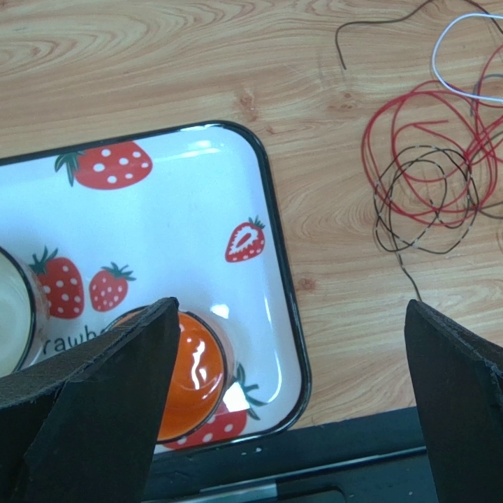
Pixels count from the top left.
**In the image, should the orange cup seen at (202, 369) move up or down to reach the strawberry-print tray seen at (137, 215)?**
Up.

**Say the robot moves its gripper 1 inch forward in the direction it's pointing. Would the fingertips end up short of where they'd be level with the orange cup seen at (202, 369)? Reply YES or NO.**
YES.

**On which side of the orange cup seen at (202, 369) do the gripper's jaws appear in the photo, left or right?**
Right.

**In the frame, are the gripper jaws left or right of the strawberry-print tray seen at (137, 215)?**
Right.

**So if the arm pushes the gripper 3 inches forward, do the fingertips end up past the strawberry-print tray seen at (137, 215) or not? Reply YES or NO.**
NO.

